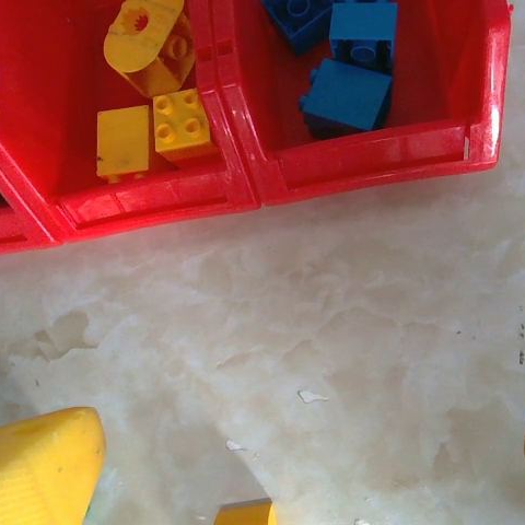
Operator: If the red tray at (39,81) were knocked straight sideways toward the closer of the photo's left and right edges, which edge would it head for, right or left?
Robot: Left.
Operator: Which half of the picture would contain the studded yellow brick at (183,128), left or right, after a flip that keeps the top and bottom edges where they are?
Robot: Right.
